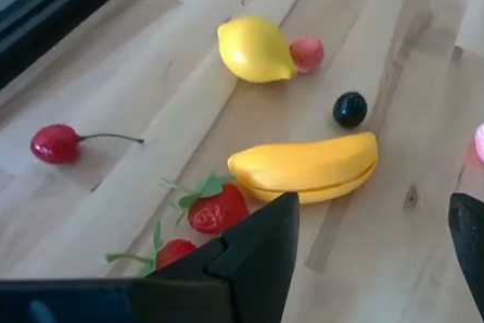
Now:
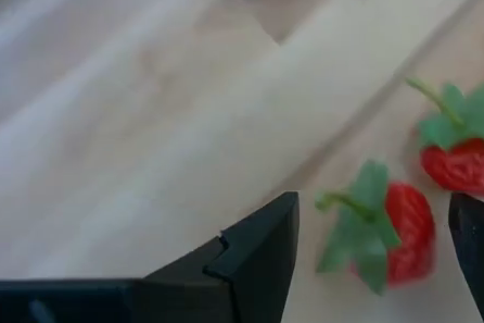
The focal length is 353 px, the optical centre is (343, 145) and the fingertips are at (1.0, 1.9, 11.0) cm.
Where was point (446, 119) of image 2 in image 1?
[189, 195]
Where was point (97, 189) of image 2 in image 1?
out of view
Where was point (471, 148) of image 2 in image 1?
[200, 205]
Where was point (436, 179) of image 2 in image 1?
[195, 228]
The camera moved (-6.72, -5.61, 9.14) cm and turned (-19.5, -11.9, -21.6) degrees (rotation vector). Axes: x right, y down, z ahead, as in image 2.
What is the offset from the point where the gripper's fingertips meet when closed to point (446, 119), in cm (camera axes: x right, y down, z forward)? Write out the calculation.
Same point in image 1: (189, 195)
Lens distortion: small
With the camera's turn undone = (189, 195) rotated by (19.5, 11.9, 21.6) degrees = (281, 31)
Shift in x = 281 - 446 = -165 px
Pixels from centre = 281 - 343 = -62 px
Depth = (focal length * move right - pixels from centre * move ahead) / shift = (353 * (-6.72) - (-62) * 9.14) / (-165) = (-2372.16 - (-566.68)) / (-165) = -1805.48 / (-165) = 10.9 cm
Right of the camera = (x - centre x) * depth / focal length = (446 - 343) * 10.9 / 353 = 3.2 cm
Down from the camera = (y - centre y) * depth / focal length = (119 - 145) * 10.9 / 353 = -0.8 cm
From the fingertips = (right, down, depth) - fingertips = (3.2, -0.8, 10.9) - (1.0, 1.9, 11.0) = (2.2, -2.7, -0.1) cm
Between the fingers? no
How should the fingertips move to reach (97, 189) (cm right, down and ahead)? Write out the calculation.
Same point in image 1: out of view, so can't triangulate
Estimated depth ≈ 12.0 cm
Right of the camera = (x - centre x) * depth / focal length = (97 - 343) * 12.0 / 353 = -8.4 cm
Down from the camera = (y - centre y) * depth / focal length = (189 - 145) * 12.0 / 353 = 1.5 cm
From the fingertips = (right, down, depth) - fingertips = (-8.4, 1.5, 12.0) - (1.0, 1.9, 11.0) = (-9.4, -0.4, 1.0) cm
Between the fingers? no
